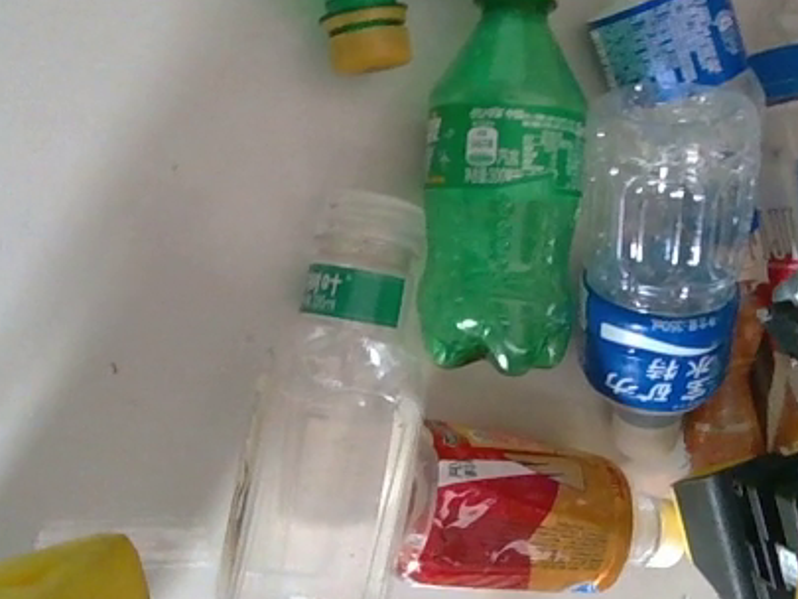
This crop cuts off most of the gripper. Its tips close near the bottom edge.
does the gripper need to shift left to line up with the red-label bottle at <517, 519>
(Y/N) N
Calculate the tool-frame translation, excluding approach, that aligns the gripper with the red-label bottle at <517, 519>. 0.019 m to the right, 0.132 m down
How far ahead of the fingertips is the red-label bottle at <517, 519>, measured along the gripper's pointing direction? 0.153 m
